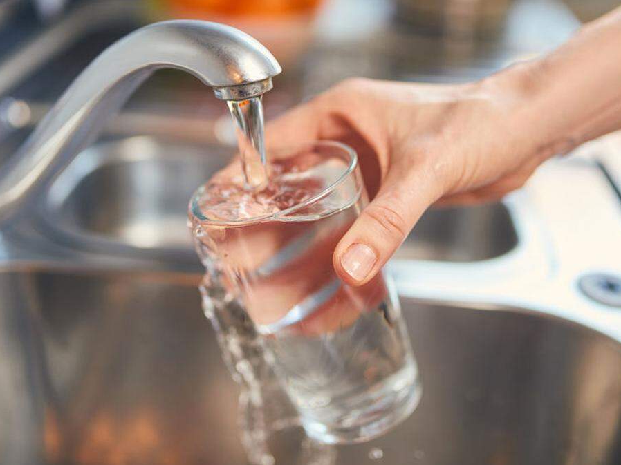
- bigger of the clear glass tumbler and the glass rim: the clear glass tumbler
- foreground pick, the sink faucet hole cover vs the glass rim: the glass rim
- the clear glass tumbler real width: 61 millimetres
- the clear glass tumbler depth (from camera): 546 millimetres
